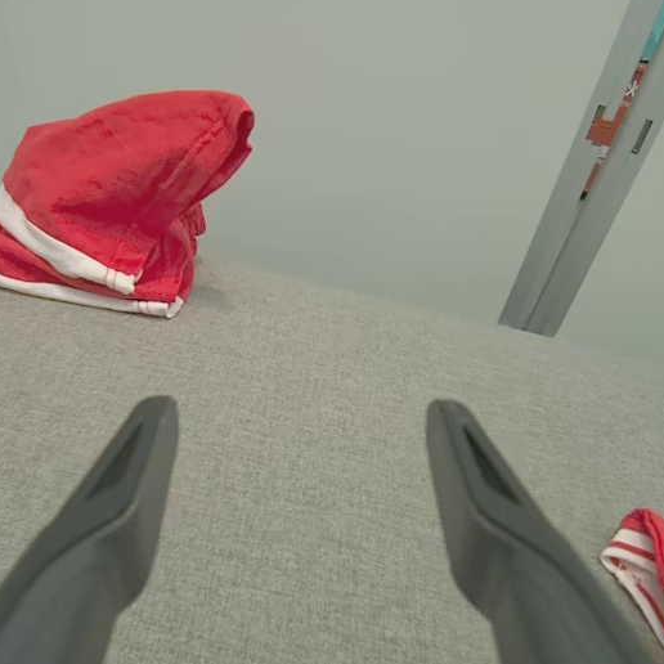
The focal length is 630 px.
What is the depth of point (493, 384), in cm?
37.0
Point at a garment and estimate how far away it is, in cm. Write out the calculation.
Position in the image: (84, 236)
Edge pixels: (62, 300), (98, 108)
Span in pixels = √((98 - 62)² + (300 - 108)²) = 195 px
True span ≈ 11.1 cm
Depth = focal length × true span / span in pixels = 630 × 11.1 / 195 = 35.9 cm
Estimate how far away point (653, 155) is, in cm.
65.2
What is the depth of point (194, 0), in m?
0.633
